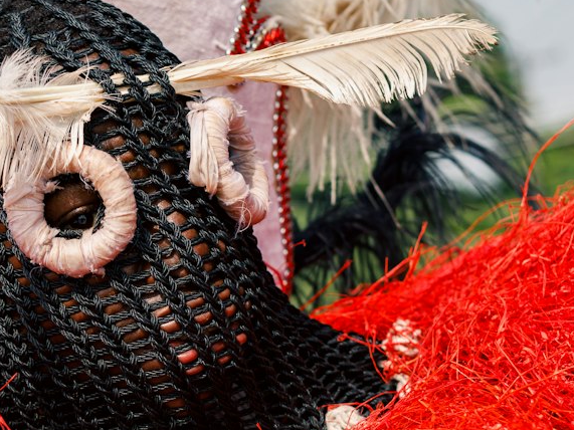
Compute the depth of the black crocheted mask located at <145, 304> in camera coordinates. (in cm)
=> 81.5 centimeters.
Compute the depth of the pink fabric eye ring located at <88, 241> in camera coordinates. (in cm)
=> 79.6 centimeters.
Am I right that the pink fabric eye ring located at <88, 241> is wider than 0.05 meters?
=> Yes
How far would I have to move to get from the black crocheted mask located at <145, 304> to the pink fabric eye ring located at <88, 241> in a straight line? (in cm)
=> About 4.7 centimeters, straight-line.
